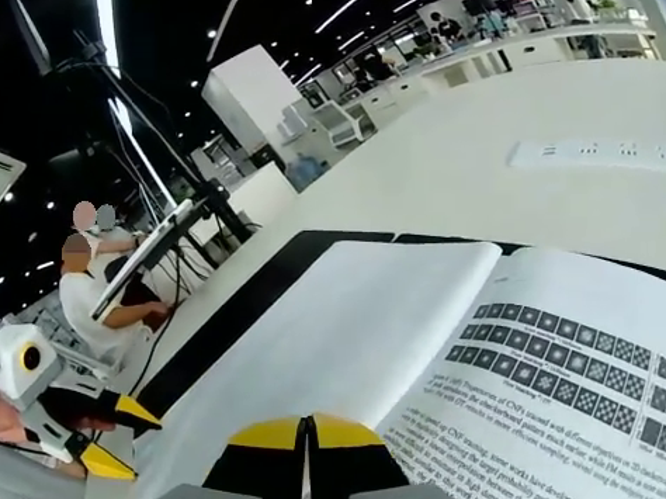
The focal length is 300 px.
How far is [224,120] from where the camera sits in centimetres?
441.1

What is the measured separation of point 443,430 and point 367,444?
0.104 ft

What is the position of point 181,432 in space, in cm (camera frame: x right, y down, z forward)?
(-11.6, 14.0, 17.6)

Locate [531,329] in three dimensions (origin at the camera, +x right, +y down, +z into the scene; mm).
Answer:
(82, 29, 98)

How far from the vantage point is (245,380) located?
193mm

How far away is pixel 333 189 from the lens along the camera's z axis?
48.9cm

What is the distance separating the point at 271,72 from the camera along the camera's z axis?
4.112m

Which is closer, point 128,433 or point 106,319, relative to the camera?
point 128,433

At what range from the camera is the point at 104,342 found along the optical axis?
1.063 metres

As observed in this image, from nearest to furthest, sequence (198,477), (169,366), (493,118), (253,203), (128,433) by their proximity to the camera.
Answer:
(198,477)
(128,433)
(169,366)
(493,118)
(253,203)

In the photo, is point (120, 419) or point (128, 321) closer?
point (120, 419)

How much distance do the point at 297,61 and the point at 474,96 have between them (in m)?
5.383

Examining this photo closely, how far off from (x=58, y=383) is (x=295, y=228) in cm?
36.7

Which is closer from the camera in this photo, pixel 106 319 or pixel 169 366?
pixel 169 366

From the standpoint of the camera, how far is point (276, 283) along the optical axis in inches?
12.17

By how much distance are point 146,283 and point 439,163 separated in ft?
5.851

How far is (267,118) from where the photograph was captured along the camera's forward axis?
4049 mm

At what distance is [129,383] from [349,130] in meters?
3.056

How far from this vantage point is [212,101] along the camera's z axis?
425.2 centimetres

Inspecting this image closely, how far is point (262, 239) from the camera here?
0.493 m

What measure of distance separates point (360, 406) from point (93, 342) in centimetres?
152.7

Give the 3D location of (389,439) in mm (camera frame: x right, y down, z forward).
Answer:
(24, 73, 97)

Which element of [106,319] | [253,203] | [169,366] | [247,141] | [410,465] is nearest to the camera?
[410,465]
